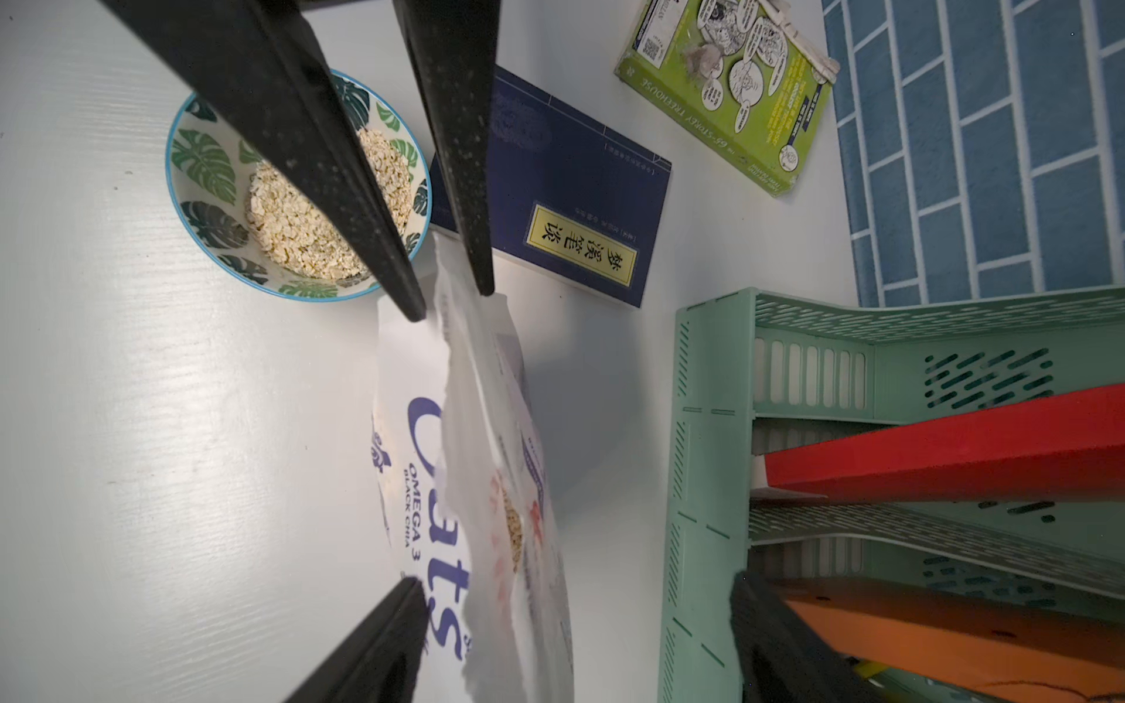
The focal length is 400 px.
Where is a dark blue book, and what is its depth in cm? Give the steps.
Location: (576, 184)
Opposite edges: (535, 265), (595, 120)
Size in the image = √((595 − 535)² + (265 − 120)²) = 157 px
True size ≈ 13.4 cm
Distance = focal length × true size / size in the image = 400 × 13.4 / 157 = 34.1 cm
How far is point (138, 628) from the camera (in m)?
0.228
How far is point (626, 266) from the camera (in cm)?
34.4
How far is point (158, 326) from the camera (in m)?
0.237
